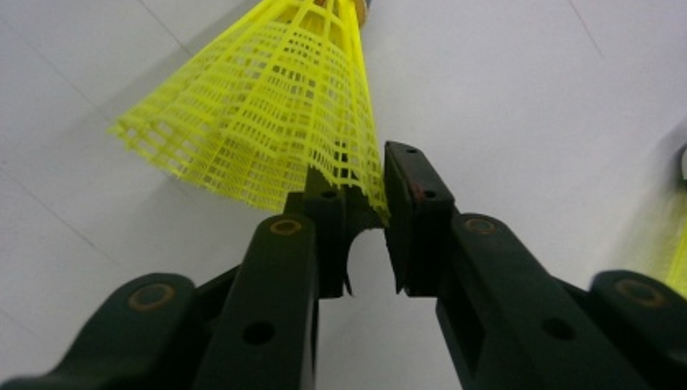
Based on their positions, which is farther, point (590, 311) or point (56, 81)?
point (56, 81)

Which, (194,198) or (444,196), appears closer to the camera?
(444,196)

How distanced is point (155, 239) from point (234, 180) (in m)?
0.03

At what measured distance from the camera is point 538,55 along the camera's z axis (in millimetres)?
134

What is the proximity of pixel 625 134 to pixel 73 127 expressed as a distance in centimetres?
20.2

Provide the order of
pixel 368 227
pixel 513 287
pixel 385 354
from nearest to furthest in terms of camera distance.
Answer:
pixel 513 287
pixel 368 227
pixel 385 354

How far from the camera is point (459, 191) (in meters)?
0.13

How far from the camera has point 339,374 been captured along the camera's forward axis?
131mm

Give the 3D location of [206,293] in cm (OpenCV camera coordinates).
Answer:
(-2.6, 1.9, 6.8)

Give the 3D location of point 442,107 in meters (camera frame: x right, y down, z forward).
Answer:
(0.036, -0.031, 0.128)

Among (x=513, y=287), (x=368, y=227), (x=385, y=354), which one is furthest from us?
(x=385, y=354)

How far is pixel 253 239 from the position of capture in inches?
2.88

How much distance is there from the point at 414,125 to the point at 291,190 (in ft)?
0.17

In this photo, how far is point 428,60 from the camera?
0.407 ft

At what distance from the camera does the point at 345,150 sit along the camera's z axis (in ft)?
0.30

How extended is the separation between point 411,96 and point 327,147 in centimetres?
4.9

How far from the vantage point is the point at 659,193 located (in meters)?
0.16

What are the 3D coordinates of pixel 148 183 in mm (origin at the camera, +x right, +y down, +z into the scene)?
(-59, -3, 108)

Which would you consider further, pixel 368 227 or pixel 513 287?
pixel 368 227

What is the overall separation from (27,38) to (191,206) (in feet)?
0.20

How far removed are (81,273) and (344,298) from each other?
0.271 ft

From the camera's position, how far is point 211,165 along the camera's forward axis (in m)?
0.11

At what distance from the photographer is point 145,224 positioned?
10.9cm
